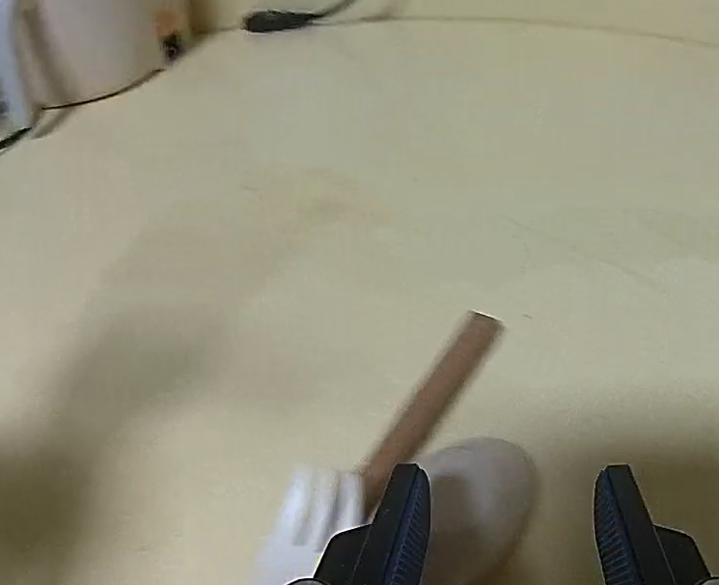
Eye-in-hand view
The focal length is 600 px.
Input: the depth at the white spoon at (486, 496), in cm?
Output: The camera is 14.3 cm from the white spoon at (486, 496).
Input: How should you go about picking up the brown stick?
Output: Close your fingers gently across its narrow width near the free end, away from the utensils beside its other end.
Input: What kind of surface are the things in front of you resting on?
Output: They are resting on a plain, pale cream or yellowish surface.
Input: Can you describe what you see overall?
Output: A white fork, a brown stick and a pale, rounded object that looks like a spoon's bowl lie close together near your gripper's two dark fingers. Farther back, part of a whitish object is at the upper left, and a black connector on a cable is near the top edge. The pale surface between them is mostly empty, with some soft shadows.
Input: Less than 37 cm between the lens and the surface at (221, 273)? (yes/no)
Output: Yes.
